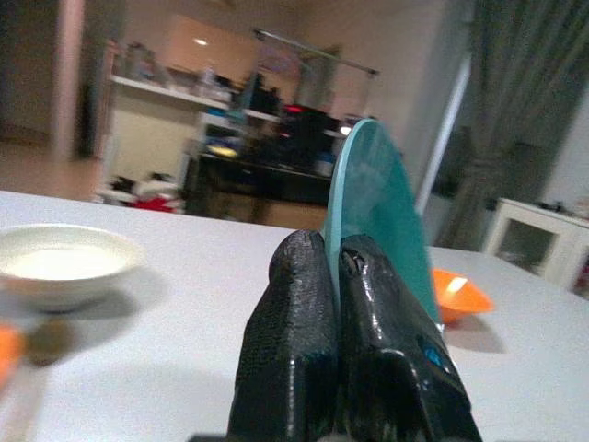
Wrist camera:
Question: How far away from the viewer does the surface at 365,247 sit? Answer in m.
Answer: 0.077 metres.

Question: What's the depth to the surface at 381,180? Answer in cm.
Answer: 19.6 centimetres.

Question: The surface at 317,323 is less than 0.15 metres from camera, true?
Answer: Yep.

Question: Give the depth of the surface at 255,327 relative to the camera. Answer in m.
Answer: 0.064 metres.

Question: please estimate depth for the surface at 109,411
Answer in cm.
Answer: 29.3 centimetres.

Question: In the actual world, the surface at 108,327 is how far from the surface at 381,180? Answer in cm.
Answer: 34.2 centimetres.

